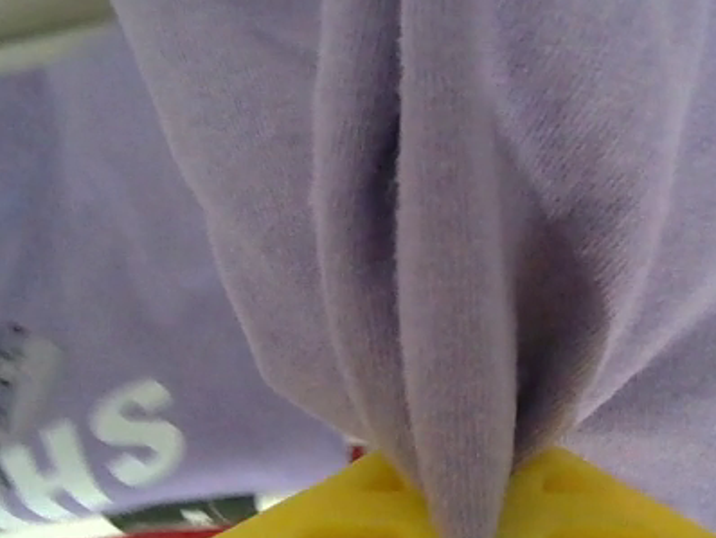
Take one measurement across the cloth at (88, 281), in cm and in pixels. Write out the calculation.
Physical span ~ 18.5 cm
Edge pixels: (58, 64), (123, 531)
Span in the image = sqrt((123 - 58)**2 + (531 - 64)**2) = 472 px
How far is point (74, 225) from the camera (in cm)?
26.2
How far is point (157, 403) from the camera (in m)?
0.233
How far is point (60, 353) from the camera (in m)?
0.247
